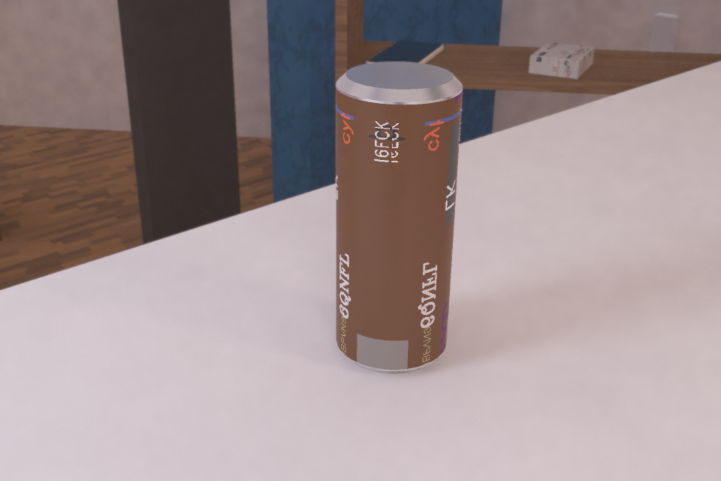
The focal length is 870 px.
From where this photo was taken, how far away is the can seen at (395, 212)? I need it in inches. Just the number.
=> 14.2
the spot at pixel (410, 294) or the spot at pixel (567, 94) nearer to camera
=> spot at pixel (410, 294)
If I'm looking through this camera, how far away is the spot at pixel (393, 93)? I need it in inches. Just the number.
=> 13.5
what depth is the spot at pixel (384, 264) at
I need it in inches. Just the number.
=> 14.7
